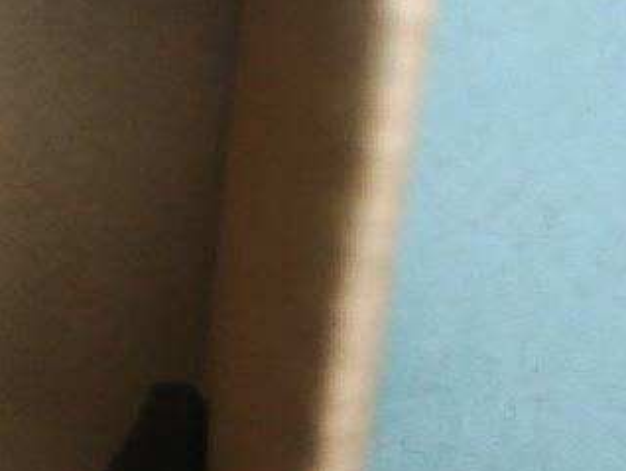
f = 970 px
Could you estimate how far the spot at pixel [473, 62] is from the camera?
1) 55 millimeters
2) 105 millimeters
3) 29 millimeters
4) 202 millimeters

4

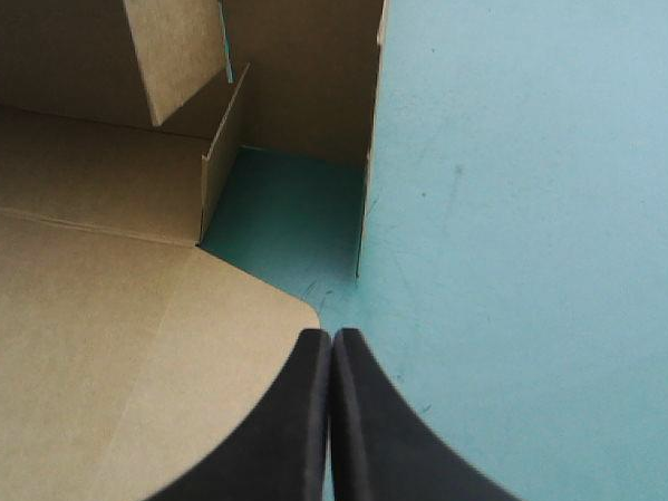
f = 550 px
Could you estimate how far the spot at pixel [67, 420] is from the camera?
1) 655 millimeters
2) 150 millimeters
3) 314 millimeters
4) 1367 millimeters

3

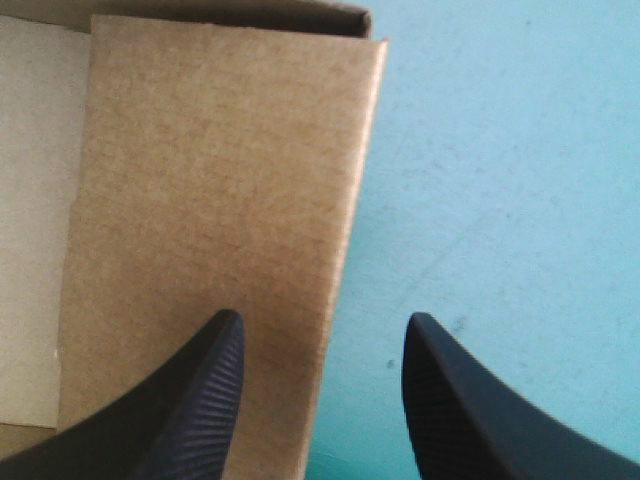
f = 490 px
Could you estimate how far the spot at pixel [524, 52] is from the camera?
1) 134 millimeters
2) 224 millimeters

2

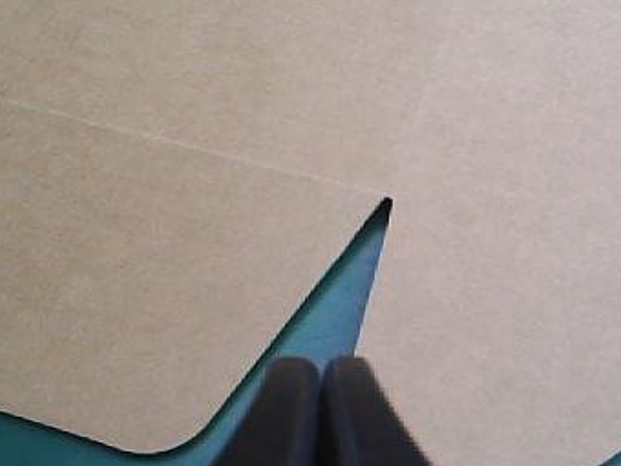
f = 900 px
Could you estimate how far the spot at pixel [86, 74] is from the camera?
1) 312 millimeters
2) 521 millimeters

1

